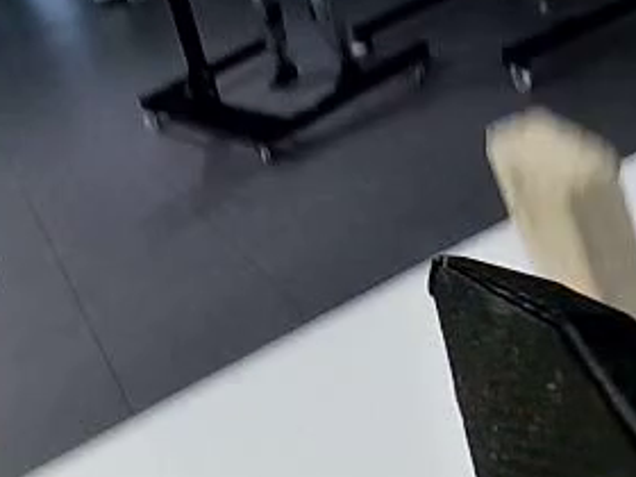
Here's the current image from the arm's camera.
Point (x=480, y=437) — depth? The depth is 3.6 in.
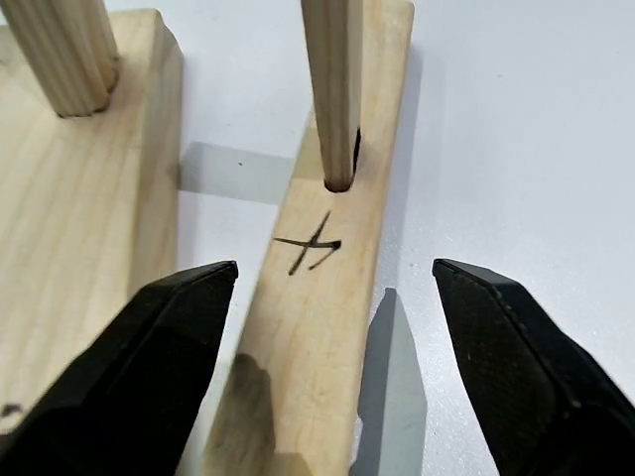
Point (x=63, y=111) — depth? The depth is 5.4 in.
